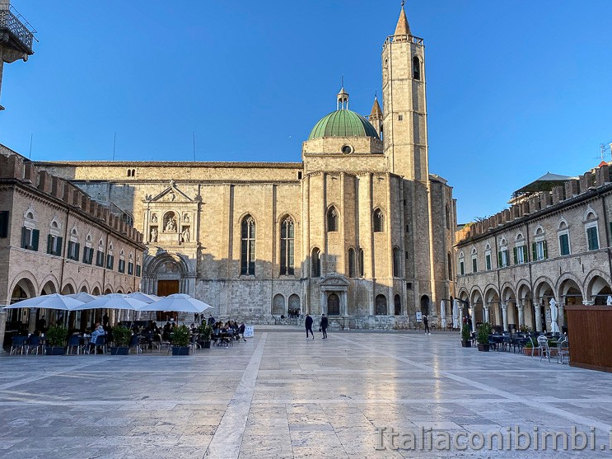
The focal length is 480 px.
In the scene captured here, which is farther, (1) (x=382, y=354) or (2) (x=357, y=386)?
(1) (x=382, y=354)

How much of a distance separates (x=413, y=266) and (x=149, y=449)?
45.0m

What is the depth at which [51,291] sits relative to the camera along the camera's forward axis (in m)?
22.3

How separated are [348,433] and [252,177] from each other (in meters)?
48.1

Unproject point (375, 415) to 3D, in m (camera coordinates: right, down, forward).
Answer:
(1.09, 2.94, 7.58)

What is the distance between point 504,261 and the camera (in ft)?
98.9

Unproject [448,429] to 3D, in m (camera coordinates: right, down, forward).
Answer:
(1.99, 2.79, 6.70)

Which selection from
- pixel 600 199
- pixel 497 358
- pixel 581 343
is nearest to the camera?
pixel 581 343

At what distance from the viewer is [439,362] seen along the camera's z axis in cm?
1573

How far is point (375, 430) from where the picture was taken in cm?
668

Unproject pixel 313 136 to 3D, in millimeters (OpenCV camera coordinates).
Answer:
(864, -10874, 56096)

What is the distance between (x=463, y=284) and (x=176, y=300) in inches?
945

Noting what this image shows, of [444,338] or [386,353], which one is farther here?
[444,338]

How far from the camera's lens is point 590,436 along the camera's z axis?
642cm

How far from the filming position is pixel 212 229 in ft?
169

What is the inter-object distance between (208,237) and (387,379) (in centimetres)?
4168

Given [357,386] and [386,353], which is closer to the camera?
[357,386]

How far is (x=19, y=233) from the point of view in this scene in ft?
62.6

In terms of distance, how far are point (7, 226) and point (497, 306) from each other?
29.9 m

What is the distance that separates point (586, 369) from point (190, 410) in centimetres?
1194

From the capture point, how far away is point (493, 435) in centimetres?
641

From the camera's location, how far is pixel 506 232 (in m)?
30.0

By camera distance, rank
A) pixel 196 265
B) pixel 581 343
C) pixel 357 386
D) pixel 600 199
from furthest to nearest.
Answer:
pixel 196 265
pixel 600 199
pixel 581 343
pixel 357 386
